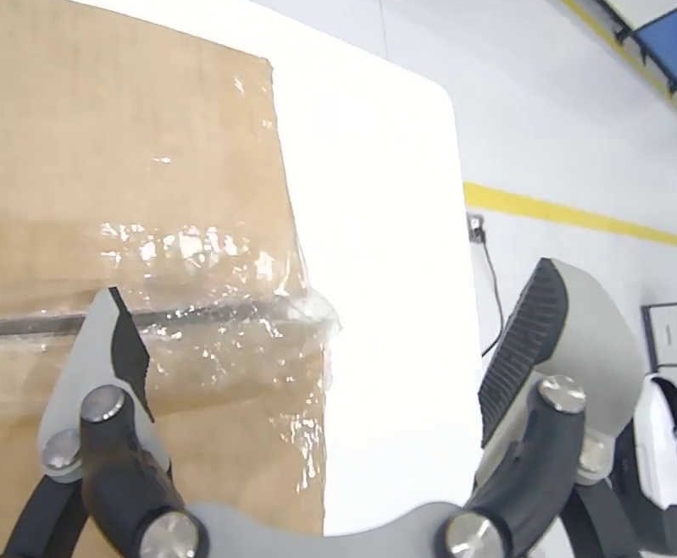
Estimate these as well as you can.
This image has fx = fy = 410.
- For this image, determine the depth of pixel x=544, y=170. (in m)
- roughly 1.940 m
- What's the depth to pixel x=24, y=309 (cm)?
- roughly 11.1 cm
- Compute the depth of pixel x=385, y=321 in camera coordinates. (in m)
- roughly 0.445 m
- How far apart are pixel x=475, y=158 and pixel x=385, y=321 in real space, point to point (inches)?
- roughly 54.5 in
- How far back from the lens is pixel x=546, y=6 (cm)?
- roughly 220.9 cm
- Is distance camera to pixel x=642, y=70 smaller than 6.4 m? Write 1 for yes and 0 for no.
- 1
